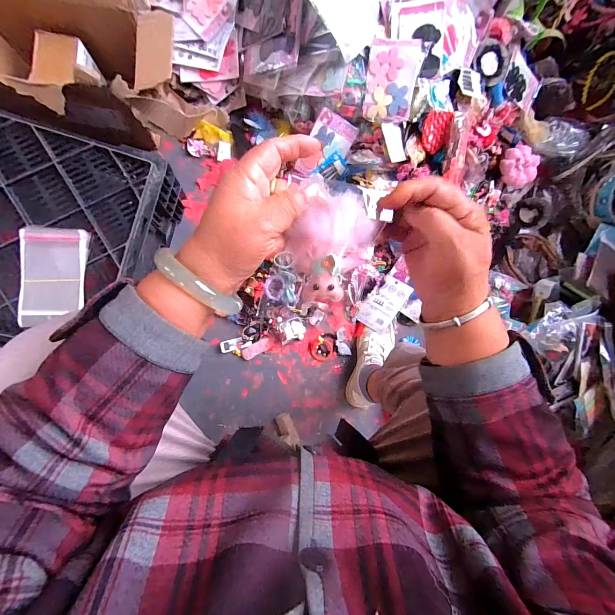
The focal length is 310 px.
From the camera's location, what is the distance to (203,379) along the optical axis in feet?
2.434

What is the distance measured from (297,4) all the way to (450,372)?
0.748 m

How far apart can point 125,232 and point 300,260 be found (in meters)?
0.448

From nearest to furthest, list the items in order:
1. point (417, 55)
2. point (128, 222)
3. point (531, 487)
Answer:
1. point (531, 487)
2. point (128, 222)
3. point (417, 55)

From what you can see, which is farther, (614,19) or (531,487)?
(614,19)

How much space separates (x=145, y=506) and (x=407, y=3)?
887 millimetres

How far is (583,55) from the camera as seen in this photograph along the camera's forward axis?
2.750ft

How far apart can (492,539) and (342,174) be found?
716 millimetres

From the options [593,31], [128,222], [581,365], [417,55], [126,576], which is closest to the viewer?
[126,576]

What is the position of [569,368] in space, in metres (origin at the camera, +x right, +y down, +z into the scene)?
(0.613, 0.143, 0.717)

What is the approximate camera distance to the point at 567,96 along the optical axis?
0.857m

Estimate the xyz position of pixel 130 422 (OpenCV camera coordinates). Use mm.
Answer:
(-129, 84, 224)

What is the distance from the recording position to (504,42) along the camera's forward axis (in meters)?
0.720

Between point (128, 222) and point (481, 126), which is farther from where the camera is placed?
point (481, 126)

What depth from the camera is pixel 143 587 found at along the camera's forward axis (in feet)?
0.561

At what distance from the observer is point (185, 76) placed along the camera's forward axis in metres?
0.713

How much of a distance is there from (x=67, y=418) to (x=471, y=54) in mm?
939

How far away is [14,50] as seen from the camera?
614mm

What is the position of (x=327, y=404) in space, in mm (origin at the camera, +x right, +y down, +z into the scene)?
(52, 251, 792)

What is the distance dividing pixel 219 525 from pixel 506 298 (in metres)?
0.860

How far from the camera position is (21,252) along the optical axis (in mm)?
511

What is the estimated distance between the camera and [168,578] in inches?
7.00

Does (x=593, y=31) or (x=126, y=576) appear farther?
(x=593, y=31)
